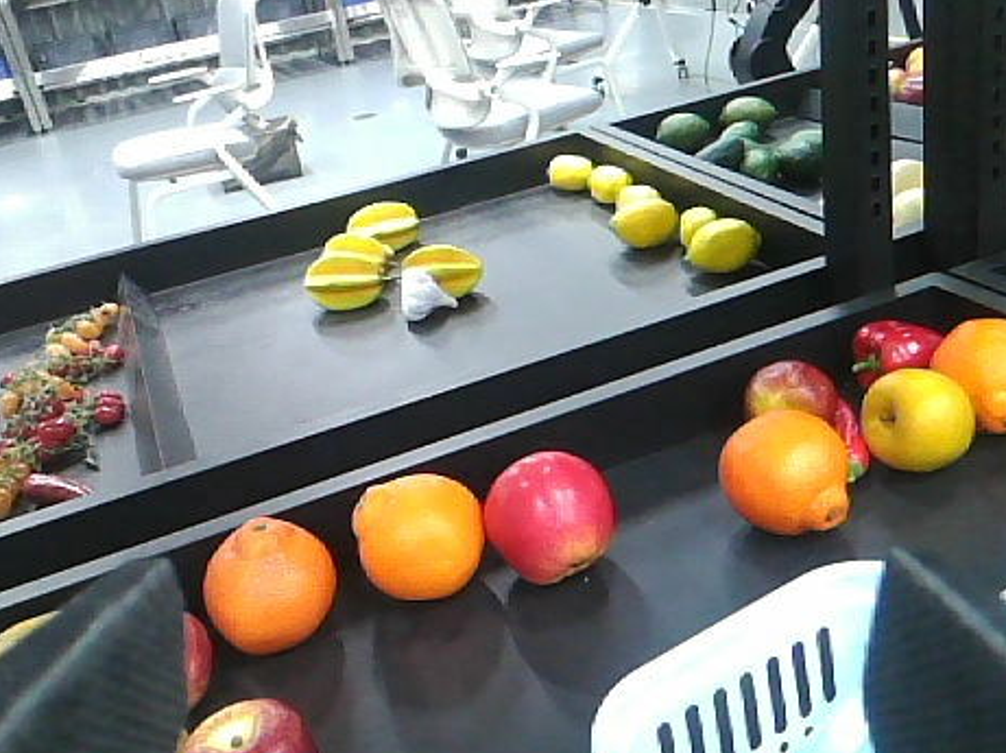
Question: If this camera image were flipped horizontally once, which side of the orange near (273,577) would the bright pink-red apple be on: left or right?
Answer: left

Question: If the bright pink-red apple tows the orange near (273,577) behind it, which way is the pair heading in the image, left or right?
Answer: right

